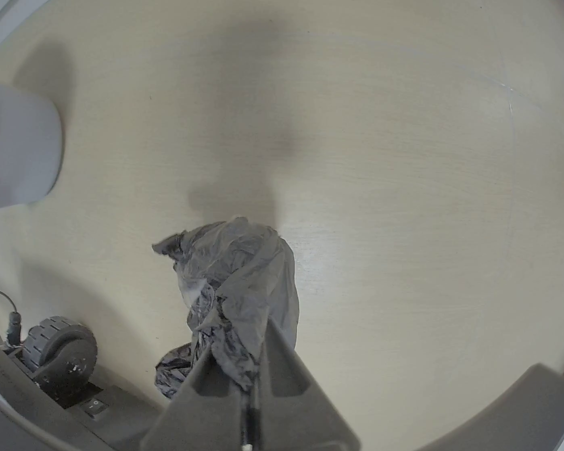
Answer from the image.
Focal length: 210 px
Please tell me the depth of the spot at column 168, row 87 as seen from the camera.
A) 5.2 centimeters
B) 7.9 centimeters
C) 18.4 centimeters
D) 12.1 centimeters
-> C
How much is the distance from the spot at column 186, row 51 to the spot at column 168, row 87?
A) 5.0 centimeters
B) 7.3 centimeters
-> A
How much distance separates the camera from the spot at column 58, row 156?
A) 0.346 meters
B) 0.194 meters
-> B
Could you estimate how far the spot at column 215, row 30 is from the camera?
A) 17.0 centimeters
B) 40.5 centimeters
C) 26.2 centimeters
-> A
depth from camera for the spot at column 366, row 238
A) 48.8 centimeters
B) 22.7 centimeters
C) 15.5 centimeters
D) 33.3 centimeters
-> B
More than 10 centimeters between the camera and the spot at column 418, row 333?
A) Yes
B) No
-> A
